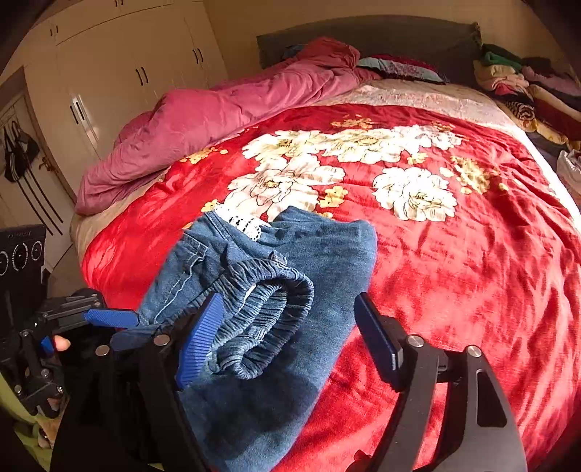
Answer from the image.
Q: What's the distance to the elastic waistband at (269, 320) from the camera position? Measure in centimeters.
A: 14.9 cm
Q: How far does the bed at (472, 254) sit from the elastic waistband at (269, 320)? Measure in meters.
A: 0.197 m
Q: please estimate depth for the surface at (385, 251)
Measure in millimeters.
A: 195 mm
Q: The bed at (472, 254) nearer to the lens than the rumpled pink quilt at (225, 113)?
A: yes
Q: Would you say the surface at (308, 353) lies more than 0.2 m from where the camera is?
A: no
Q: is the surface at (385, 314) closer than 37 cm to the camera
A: yes
